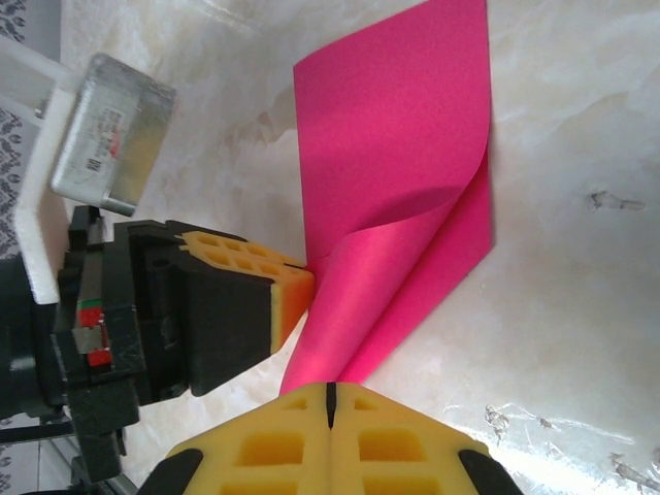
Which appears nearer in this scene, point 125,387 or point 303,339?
point 125,387

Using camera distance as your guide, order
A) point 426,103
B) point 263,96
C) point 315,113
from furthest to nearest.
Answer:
1. point 263,96
2. point 315,113
3. point 426,103

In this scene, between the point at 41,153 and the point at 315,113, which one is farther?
the point at 315,113

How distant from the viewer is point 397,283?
5.96 inches

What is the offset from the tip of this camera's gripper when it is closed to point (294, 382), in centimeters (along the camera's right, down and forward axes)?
(-1.7, 2.4, 9.2)

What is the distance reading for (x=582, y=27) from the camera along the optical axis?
0.122 m

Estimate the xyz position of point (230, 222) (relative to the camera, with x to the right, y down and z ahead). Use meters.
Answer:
(-0.063, -0.019, 0.256)

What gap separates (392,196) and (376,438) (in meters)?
0.115

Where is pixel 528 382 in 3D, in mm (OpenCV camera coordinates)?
(64, 42, 131)

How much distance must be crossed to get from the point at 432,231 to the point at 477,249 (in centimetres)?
1.7

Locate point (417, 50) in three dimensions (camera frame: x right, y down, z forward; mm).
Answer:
(35, -81, 163)

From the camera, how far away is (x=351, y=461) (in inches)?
2.38

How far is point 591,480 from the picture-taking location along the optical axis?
0.118m

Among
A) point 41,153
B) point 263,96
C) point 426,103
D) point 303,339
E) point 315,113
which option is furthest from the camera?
point 263,96

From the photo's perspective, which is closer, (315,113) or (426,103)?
(426,103)

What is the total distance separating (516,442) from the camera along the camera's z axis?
0.133 metres

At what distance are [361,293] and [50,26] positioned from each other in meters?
0.750

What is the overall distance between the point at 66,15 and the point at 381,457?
2.382ft

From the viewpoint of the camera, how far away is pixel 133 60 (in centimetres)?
38.2

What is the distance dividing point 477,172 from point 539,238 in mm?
31

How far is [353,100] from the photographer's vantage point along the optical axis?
18.6 centimetres

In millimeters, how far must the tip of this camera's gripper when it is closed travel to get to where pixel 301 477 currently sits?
37

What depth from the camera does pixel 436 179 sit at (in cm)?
15.5

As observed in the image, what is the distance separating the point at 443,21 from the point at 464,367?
131mm

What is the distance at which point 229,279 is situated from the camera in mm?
152

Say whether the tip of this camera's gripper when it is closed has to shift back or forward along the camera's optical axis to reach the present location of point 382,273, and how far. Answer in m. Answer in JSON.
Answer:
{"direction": "forward", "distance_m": 0.053}

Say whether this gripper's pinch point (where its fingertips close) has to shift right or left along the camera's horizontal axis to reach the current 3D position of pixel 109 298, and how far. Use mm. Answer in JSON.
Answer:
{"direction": "left", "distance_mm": 65}
